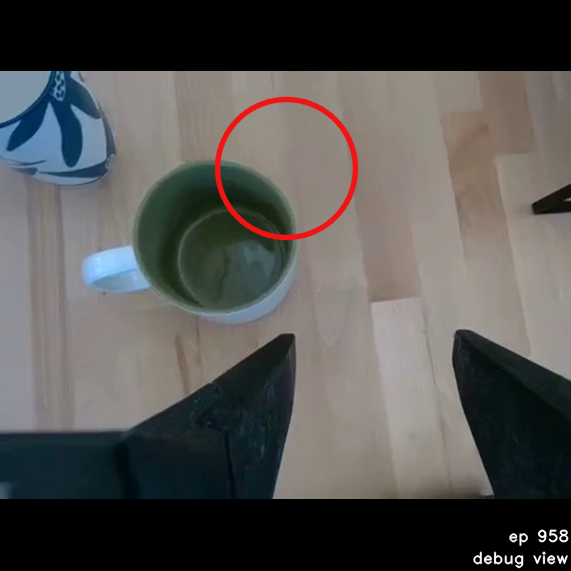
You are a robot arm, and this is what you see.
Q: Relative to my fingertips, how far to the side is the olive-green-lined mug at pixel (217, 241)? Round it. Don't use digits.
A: Left by eleven centimetres
